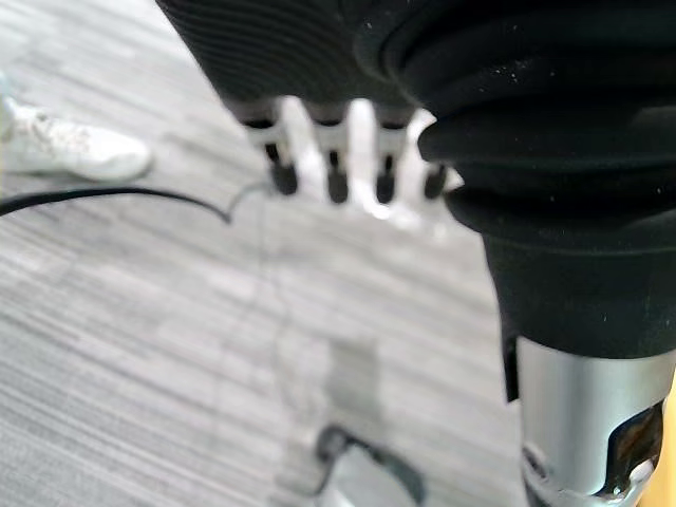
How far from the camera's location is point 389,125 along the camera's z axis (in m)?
0.142

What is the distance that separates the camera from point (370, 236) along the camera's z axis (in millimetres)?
626

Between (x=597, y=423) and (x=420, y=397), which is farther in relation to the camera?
(x=420, y=397)

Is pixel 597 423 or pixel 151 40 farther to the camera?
pixel 151 40

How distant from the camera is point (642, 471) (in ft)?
0.241

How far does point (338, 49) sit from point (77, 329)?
57.2cm

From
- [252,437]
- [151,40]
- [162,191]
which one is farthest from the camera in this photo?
[151,40]

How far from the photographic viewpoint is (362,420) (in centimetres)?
48.3

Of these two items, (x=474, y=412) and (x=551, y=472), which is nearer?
(x=551, y=472)

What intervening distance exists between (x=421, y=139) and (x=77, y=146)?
68.5cm

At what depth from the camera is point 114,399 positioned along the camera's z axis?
440mm

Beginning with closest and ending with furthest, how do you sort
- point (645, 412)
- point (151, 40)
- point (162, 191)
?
point (645, 412)
point (162, 191)
point (151, 40)

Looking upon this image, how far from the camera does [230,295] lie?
1.734ft

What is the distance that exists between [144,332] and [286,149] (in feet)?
1.457

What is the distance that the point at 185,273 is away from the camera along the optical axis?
52.9 centimetres

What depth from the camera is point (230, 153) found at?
645 millimetres

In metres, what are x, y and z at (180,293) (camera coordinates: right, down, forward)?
(-0.272, 0.044, 0.515)

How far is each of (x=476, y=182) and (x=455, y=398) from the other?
20.90 inches

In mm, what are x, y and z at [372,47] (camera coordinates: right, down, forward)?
(5, -47, 68)

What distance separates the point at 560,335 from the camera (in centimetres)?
6.6

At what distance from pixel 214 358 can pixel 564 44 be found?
527 millimetres

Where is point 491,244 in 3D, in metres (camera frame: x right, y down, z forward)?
(0.031, -0.005, 0.069)

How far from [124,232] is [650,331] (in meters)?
0.650
